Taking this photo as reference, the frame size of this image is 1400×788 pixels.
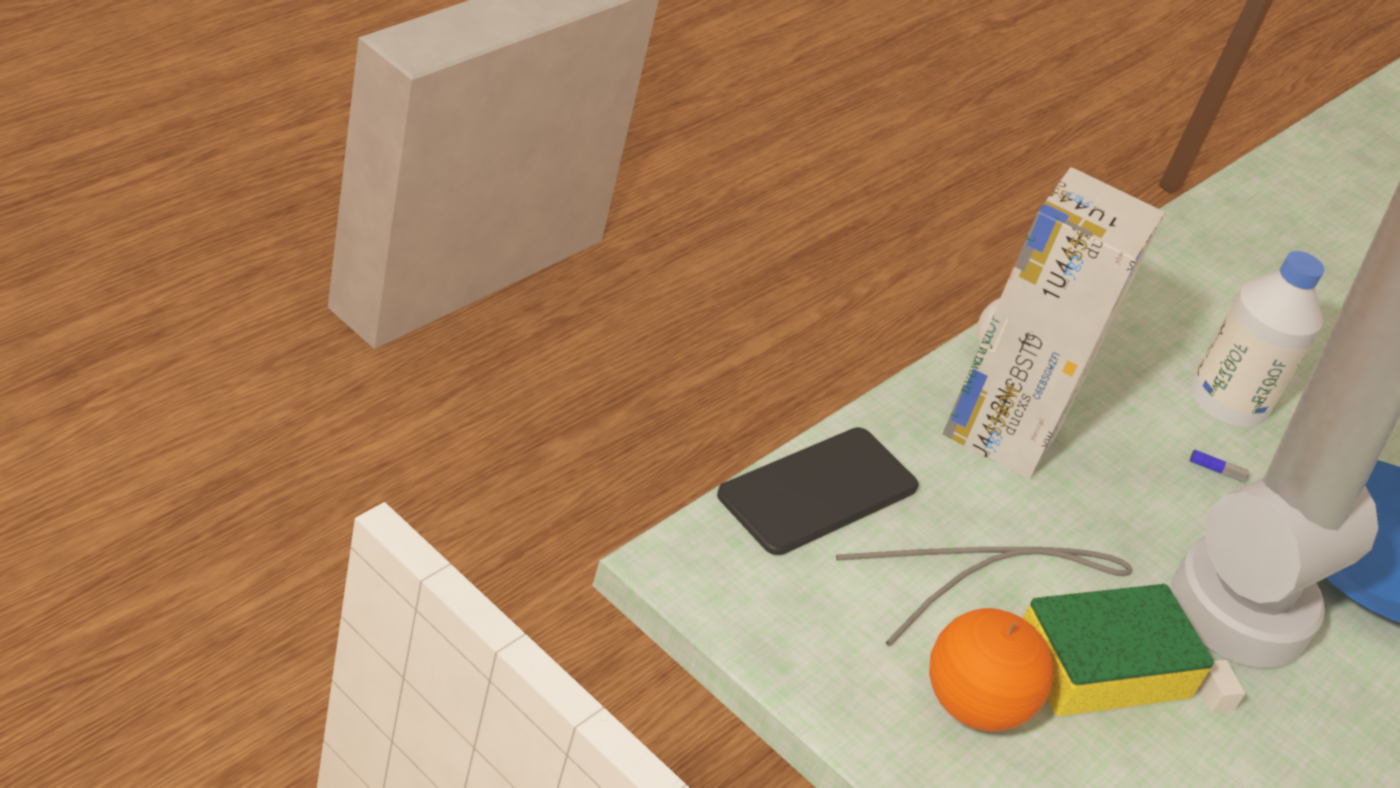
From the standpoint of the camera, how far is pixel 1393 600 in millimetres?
1375

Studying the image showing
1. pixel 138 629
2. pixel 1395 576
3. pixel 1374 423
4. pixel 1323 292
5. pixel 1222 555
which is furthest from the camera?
pixel 138 629

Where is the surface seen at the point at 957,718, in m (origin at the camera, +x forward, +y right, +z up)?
(1.184, 0.163, -0.205)

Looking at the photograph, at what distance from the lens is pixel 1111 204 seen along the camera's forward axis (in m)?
1.289

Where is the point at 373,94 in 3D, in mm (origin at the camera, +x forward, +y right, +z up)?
(2405, -419, 384)

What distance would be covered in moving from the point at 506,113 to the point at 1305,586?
5.014 feet

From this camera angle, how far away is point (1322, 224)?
1738mm

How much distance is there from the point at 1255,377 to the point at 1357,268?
30.7 cm

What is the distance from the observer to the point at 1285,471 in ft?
4.029

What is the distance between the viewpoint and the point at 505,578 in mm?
2393

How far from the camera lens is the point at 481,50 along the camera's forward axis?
2.413 m

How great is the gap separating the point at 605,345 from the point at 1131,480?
1.431 meters

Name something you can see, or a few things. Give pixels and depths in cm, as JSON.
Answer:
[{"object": "battery", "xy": [1219, 465], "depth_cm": 143.6}]

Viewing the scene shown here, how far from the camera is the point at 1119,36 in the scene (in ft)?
12.434

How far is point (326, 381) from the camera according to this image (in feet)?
8.462

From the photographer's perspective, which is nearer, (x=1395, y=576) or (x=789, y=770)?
(x=1395, y=576)

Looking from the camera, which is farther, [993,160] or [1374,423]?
[993,160]

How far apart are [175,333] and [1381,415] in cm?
181.9
